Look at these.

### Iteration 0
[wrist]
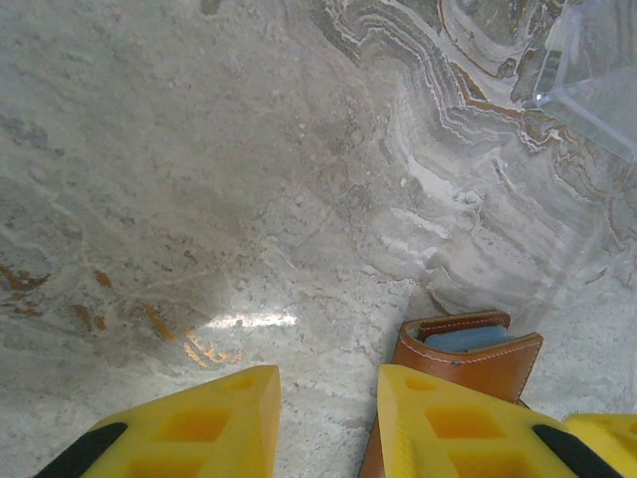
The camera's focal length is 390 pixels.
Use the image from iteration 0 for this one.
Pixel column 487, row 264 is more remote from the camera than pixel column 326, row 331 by 4 cm.
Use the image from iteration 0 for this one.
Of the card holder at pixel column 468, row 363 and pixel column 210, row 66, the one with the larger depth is the card holder at pixel column 468, row 363.

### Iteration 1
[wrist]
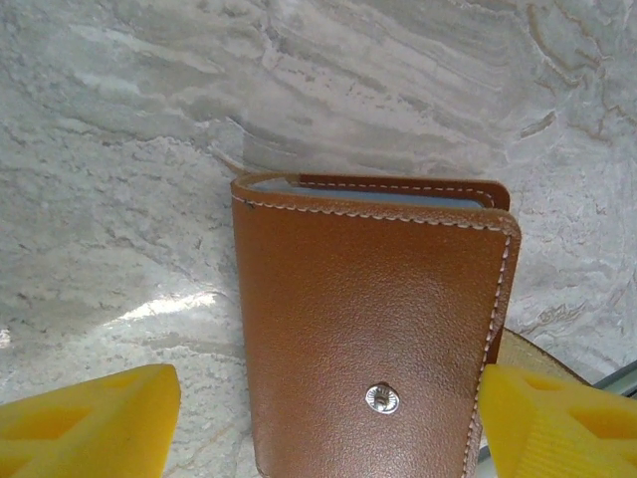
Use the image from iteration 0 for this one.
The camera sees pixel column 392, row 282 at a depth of 14 cm.
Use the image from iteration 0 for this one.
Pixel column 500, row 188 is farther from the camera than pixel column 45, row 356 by 7 cm.

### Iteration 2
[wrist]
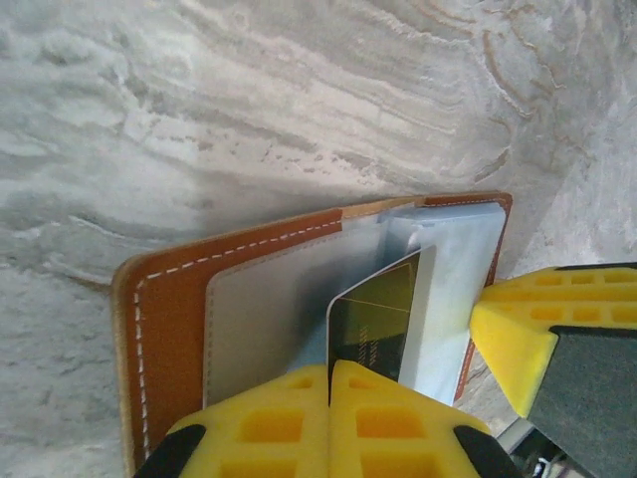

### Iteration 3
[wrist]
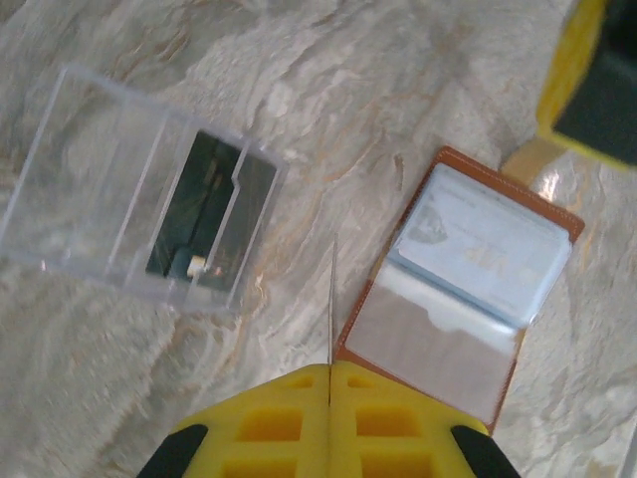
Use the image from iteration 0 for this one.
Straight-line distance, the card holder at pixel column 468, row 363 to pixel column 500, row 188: 7 cm.
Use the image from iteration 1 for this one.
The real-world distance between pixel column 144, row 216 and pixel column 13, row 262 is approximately 3 cm.
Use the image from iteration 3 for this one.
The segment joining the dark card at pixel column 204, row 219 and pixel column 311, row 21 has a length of 15 cm.
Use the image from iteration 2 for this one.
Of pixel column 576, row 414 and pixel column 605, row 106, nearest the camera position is pixel column 576, row 414.
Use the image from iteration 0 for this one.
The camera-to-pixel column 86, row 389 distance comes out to 9 cm.
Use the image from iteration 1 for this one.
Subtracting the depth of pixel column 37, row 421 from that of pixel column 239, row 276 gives 4 cm.
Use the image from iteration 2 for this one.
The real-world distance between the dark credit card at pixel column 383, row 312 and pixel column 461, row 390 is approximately 12 cm.
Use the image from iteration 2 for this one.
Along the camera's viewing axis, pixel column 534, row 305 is 14 cm out.
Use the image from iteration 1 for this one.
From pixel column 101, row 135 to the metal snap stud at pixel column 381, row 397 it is 10 cm.
